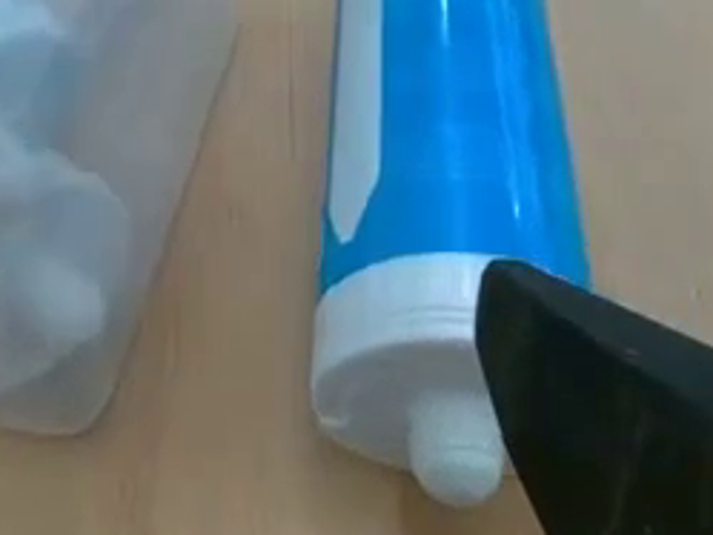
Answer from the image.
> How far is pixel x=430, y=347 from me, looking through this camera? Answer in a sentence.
It's roughly 14.8 cm from the lens.
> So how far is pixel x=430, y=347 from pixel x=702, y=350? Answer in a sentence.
I'd say 5.9 cm.
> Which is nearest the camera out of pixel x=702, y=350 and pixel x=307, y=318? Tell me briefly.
Closer: pixel x=702, y=350
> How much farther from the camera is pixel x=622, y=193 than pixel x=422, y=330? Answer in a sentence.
Pixel x=622, y=193 sits 7.9 cm further back.
